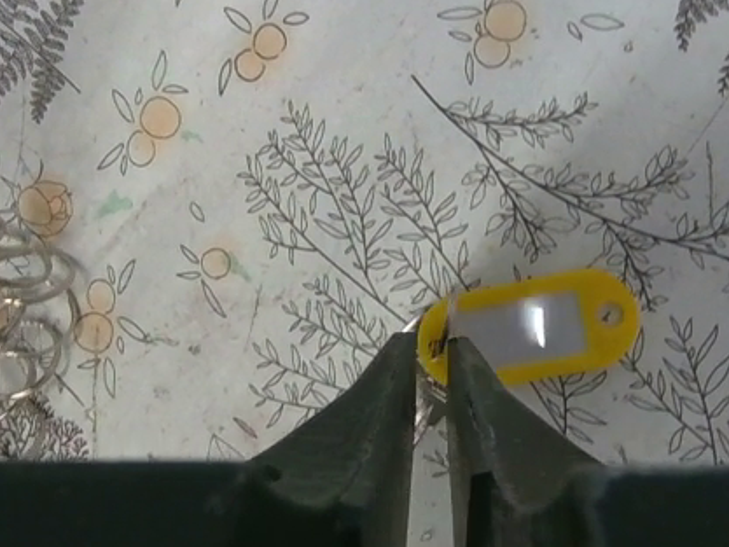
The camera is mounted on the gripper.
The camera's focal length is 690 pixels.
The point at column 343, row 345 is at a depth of 0.17 metres.
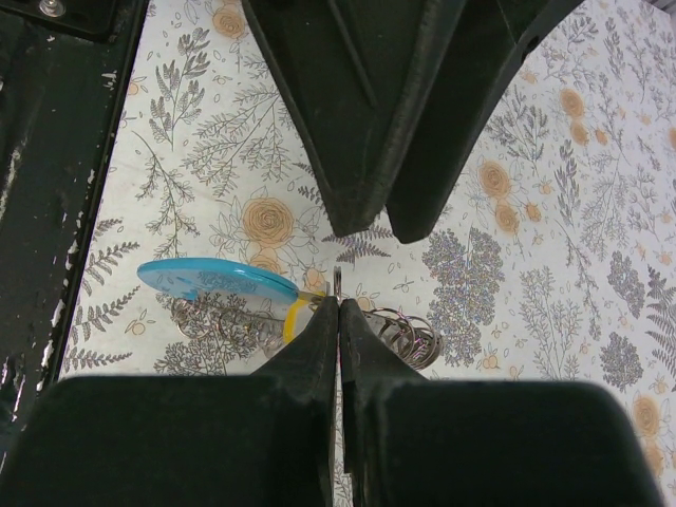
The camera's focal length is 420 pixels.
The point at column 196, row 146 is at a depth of 0.31 metres.
